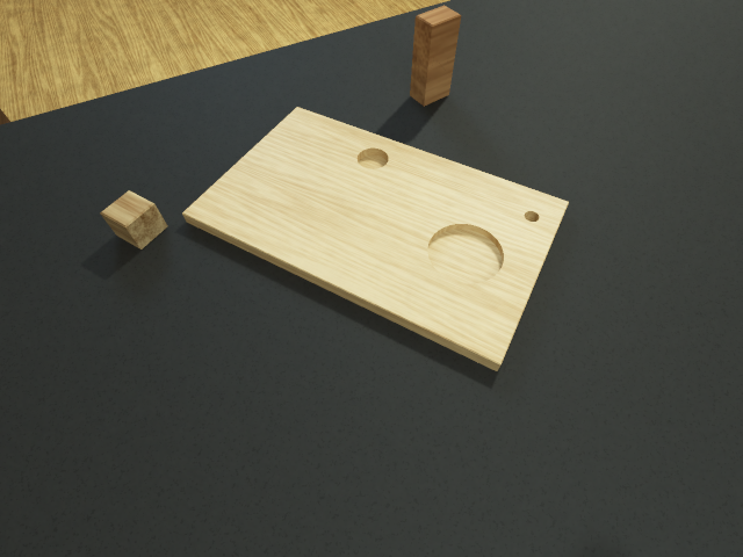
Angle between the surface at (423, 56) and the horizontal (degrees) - 89 deg
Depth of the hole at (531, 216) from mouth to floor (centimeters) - 0.6 cm
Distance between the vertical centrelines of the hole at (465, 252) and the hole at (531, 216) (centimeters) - 4.9 cm
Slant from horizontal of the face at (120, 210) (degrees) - 0 deg
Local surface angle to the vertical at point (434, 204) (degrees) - 90 deg
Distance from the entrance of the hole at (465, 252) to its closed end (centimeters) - 0.5 cm
